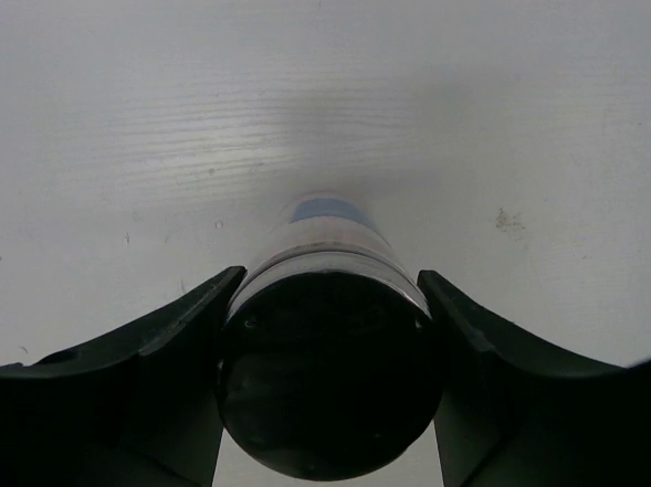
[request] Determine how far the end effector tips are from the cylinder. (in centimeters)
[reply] 5.5cm.
